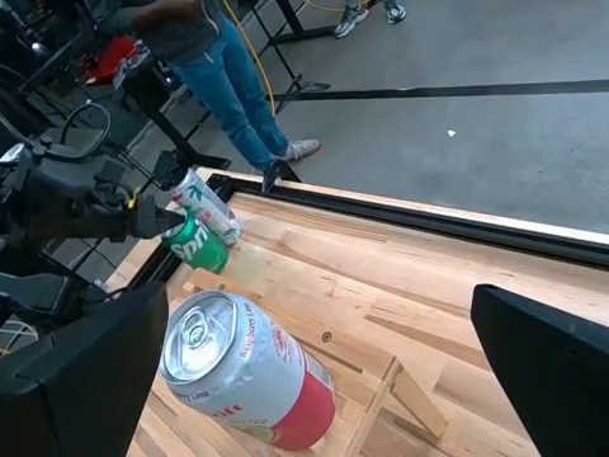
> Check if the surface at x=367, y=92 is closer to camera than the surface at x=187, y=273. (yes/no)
no
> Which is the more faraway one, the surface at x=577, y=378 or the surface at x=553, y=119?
surface at x=553, y=119
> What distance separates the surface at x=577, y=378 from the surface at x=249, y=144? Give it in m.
2.04
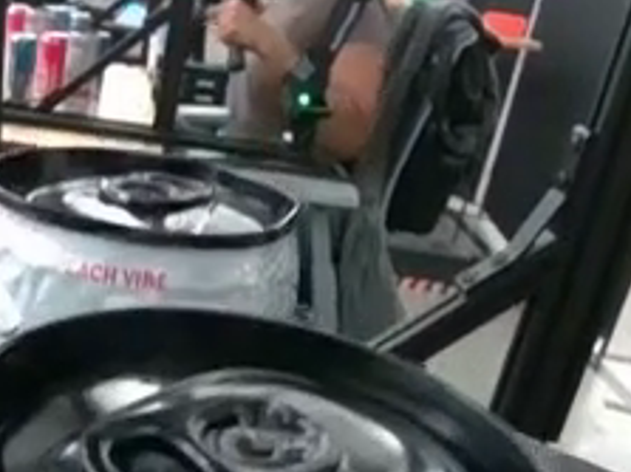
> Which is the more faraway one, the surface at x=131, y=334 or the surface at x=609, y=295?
surface at x=609, y=295
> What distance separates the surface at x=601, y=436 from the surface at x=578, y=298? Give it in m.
2.57
